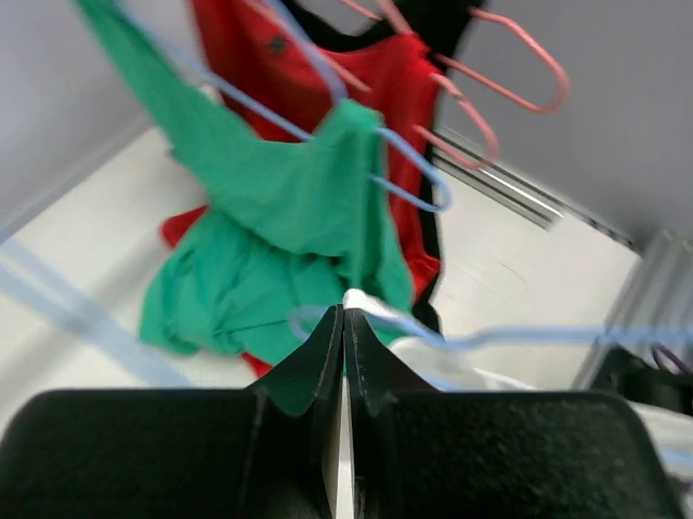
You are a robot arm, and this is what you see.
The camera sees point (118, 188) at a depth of 61.4 centimeters.
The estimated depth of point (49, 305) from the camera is 53.7 centimeters.
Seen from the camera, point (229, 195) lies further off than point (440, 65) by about 11.9 centimeters.
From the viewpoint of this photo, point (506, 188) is 59.9 centimeters away.
